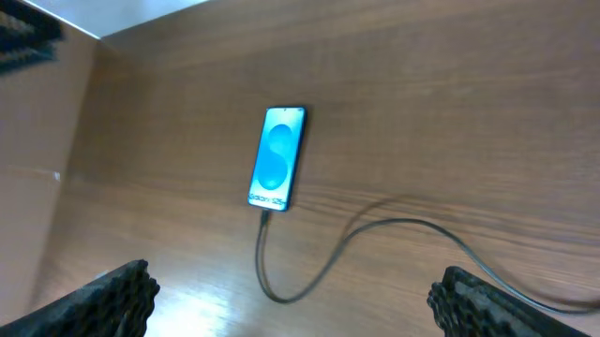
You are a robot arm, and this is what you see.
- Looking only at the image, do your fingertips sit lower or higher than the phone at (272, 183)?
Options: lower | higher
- lower
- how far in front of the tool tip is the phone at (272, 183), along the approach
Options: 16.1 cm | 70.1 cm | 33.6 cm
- 33.6 cm
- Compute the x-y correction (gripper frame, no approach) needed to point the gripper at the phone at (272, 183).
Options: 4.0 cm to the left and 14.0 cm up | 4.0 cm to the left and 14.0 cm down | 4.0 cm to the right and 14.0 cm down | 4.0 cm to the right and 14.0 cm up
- 4.0 cm to the left and 14.0 cm down
